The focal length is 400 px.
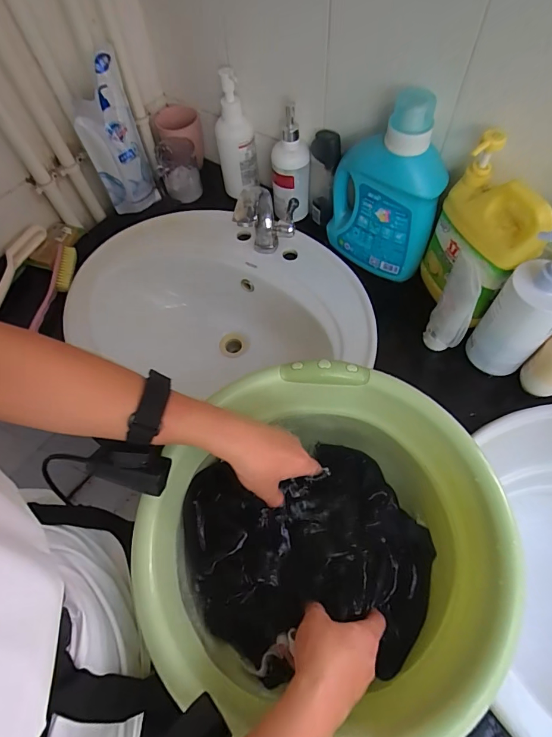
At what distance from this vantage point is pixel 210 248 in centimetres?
75.7

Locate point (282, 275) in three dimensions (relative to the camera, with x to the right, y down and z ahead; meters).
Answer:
(0.013, -0.173, 0.741)

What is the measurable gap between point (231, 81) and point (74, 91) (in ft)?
0.856

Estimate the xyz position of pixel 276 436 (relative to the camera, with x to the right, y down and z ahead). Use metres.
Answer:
(0.001, 0.069, 0.410)

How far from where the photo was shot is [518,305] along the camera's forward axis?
1.602 feet

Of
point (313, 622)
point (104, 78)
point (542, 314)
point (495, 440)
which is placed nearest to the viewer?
point (313, 622)

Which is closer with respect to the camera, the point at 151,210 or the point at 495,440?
the point at 495,440

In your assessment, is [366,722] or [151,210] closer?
[366,722]

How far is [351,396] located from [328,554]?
0.571 ft

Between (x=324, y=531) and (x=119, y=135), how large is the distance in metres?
0.734

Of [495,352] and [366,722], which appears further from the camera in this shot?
[495,352]

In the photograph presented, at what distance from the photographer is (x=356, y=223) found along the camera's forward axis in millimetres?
659

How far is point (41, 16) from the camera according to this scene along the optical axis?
580 mm

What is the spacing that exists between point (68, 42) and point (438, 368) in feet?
2.541

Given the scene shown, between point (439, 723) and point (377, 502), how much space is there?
191 mm

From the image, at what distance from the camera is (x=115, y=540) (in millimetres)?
471

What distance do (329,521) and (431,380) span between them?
0.311 meters

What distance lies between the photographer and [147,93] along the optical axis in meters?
0.994

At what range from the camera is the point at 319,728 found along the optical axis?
0.873ft

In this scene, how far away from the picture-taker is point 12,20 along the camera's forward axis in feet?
1.839

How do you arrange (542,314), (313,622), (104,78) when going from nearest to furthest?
(313,622)
(542,314)
(104,78)

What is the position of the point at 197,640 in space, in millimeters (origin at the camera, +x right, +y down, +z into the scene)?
(-77, 266, 391)

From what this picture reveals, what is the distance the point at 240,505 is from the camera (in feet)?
1.438
